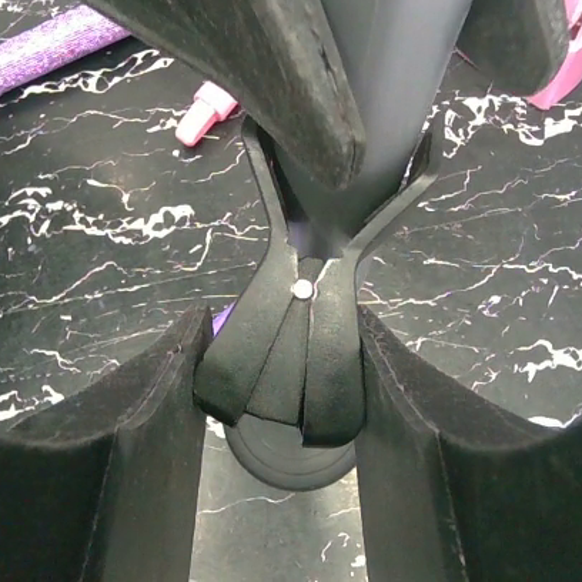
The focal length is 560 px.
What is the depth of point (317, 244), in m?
0.13
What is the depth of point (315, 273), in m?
0.12
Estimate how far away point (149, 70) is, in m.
0.52
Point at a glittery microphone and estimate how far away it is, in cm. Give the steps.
Position in the image: (79, 32)
Edge pixels: (32, 29), (51, 70)
Span in pixels = √((51 - 32)² + (70 - 29)²) = 45 px
Actual span ≈ 3.8 cm
Distance from the camera = focal length · actual span / span in pixels = 560 · 3.8 / 45 = 47.3 cm
